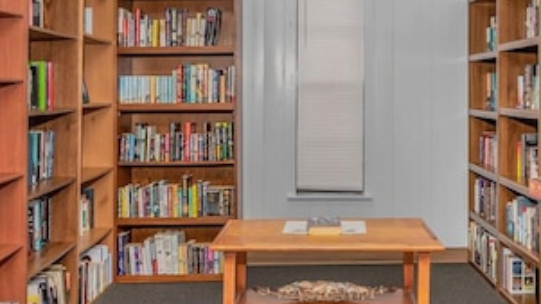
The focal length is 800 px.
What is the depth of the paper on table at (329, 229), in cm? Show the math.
Opposite edges: (283, 228), (366, 227)
Physical span: about 31.2 cm
Span in pixels = sqrt((366 - 283)^2 + (228 - 227)^2) = 83 px
Depth = focal length * physical span / span in pixels = 800 * 31.2 / 83 = 300.7 cm
